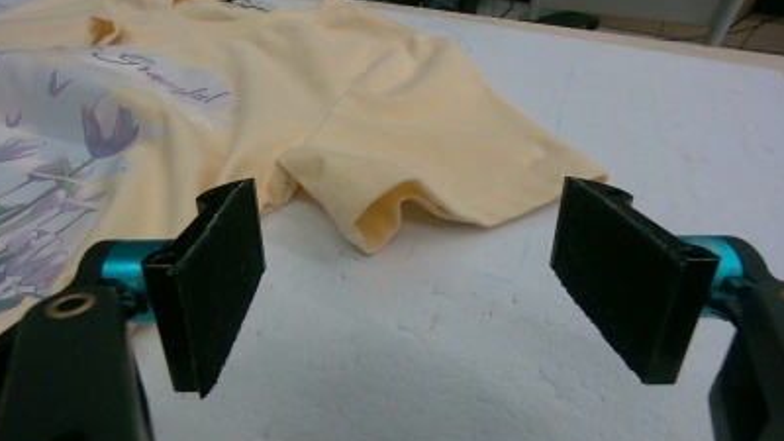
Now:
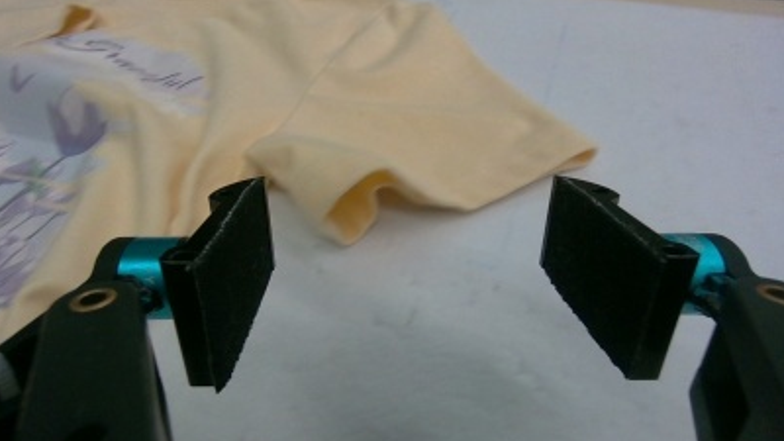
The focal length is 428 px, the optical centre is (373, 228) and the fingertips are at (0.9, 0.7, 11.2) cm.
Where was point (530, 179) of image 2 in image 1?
[546, 201]
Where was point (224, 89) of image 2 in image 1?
[251, 104]
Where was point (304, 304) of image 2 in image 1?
[329, 307]
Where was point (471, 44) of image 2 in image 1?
[484, 77]
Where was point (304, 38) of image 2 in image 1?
[328, 62]
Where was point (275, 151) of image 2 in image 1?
[305, 160]
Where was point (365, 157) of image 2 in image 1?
[394, 169]
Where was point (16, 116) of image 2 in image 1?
[49, 118]
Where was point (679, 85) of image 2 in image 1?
[681, 124]
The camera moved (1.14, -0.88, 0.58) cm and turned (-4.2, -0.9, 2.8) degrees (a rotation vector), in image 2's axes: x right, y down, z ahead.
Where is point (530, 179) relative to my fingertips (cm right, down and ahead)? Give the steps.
Match in image 1: (546, 201)
Lens distortion: small
Corrected for the turn = (546, 201) rotated by (4.2, 0.9, -2.8) degrees = (553, 160)
Parallax in x = 553 − 530 = 23 px
Pixels from centre = 553 − 373 = 180 px
Depth = (focal length × move right − pixels from centre × move ahead) / parallax = (428 × 1.14 − 180 × 0.58) / 23 = (487.92 − 104.4) / 23 = 383.52 / 23 = 16.7 cm
Right of the camera = (x − centre x) × depth / focal length = (530 − 373) × 16.7 / 428 = 6.1 cm
Down from the camera = (y − centre y) × depth / focal length = (179 − 228) × 16.7 / 428 = -1.9 cm
Offset = (right, down, depth) − fingertips = (6.1, -1.9, 16.7) − (0.9, 0.7, 11.2) = (5.2, -2.6, 5.5) cm
Between the fingers? no
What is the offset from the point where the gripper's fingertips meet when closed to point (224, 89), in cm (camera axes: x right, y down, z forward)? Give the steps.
Match in image 1: (251, 104)
Lens distortion: small
Corrected for the turn = (251, 104) rotated by (4.2, 0.9, -2.8) degrees = (249, 76)
Parallax in x = 249 − 224 = 25 px
Pixels from centre = 249 − 373 = -124 px
Depth = (focal length × move right − pixels from centre × move ahead) / parallax = (428 × 1.14 − (-124) × 0.58) / 25 = (487.92 − (-71.92)) / 25 = 559.84 / 25 = 22.4 cm
Right of the camera ≈ -7.9 cm
Down from the camera ≈ -7.4 cm
Offset = (right, down, depth) − fingertips = (-7.9, -7.4, 22.4) − (0.9, 0.7, 11.2) = (-8.8, -8.1, 11.2) cm
Between the fingers? no
